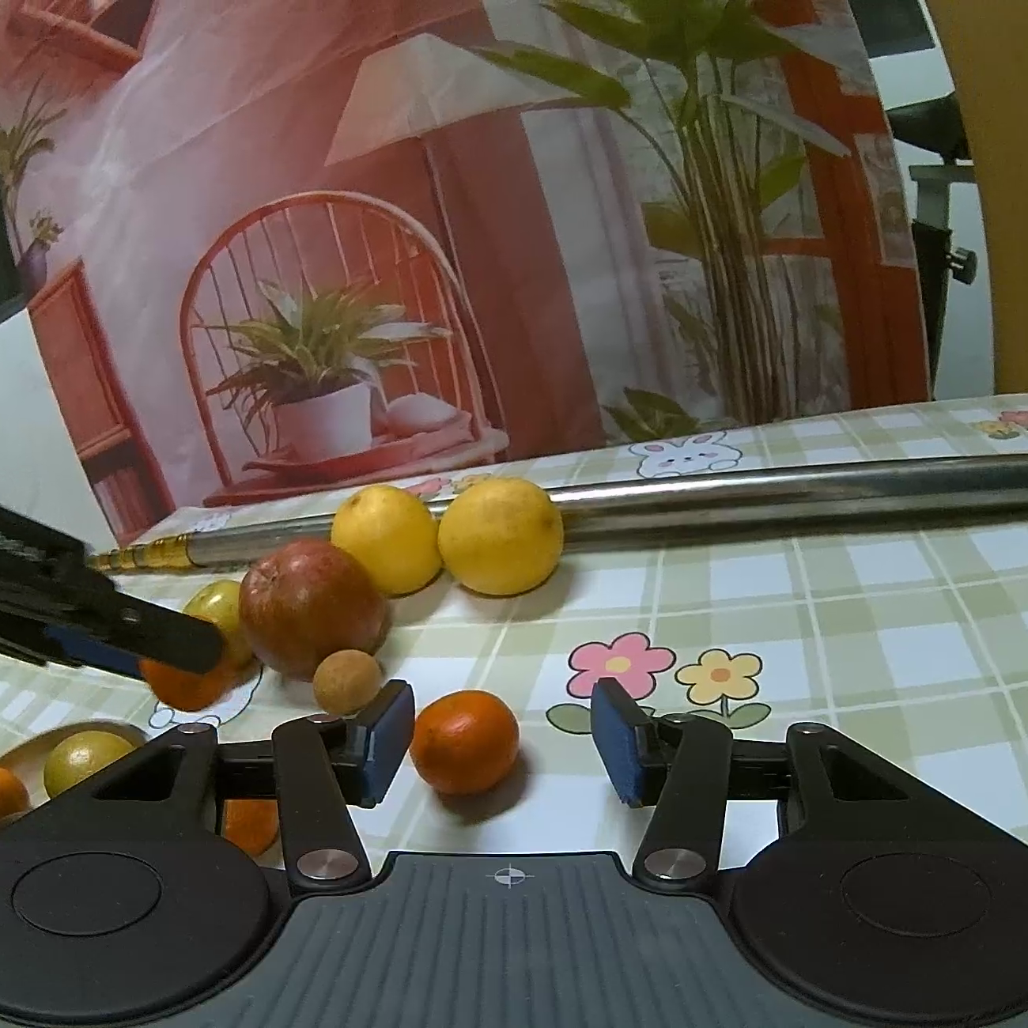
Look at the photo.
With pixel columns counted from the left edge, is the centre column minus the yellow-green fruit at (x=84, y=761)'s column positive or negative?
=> positive
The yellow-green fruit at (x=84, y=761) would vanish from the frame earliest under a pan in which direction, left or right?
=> right
